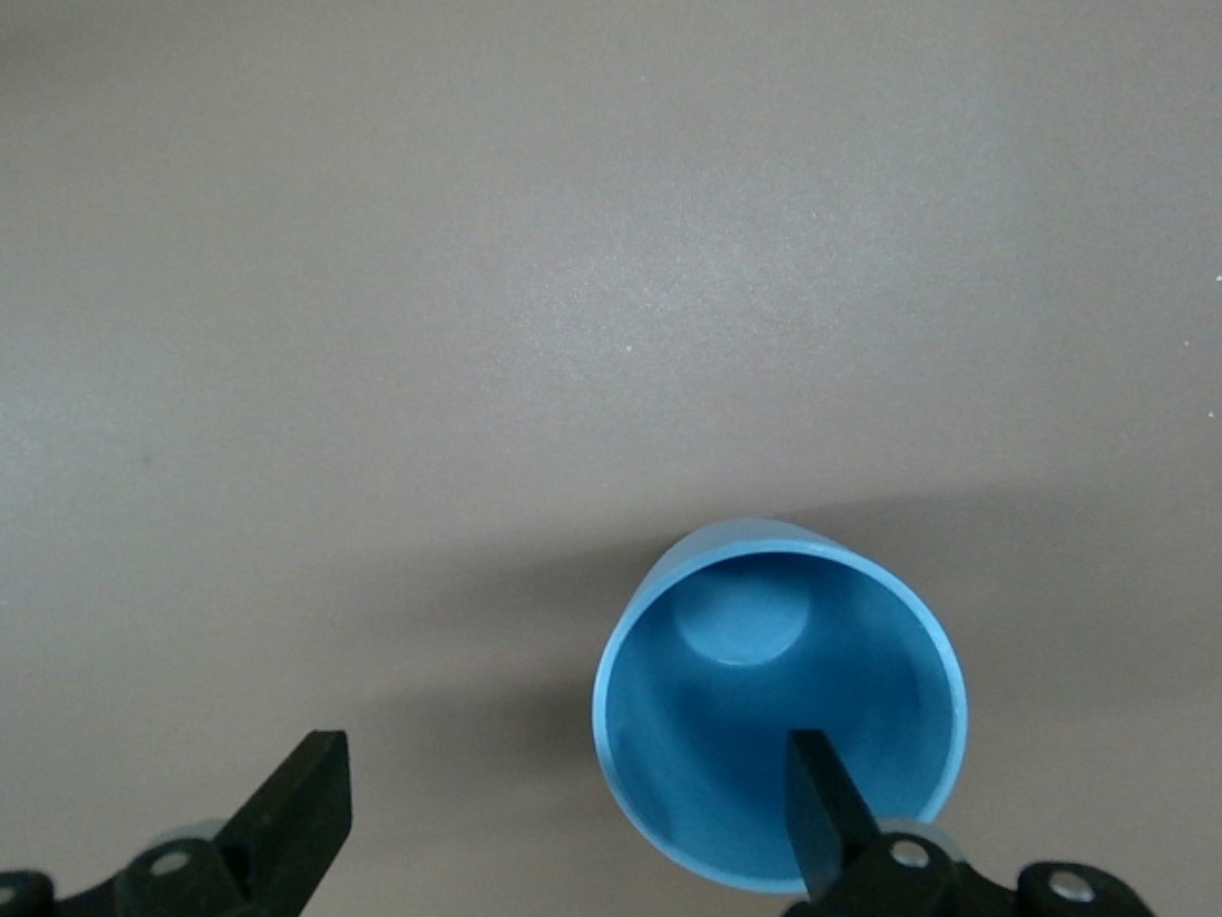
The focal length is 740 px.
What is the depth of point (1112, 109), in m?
0.228
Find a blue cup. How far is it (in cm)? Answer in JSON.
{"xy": [760, 631], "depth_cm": 25.4}
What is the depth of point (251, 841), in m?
0.114
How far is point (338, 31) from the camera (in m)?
0.242
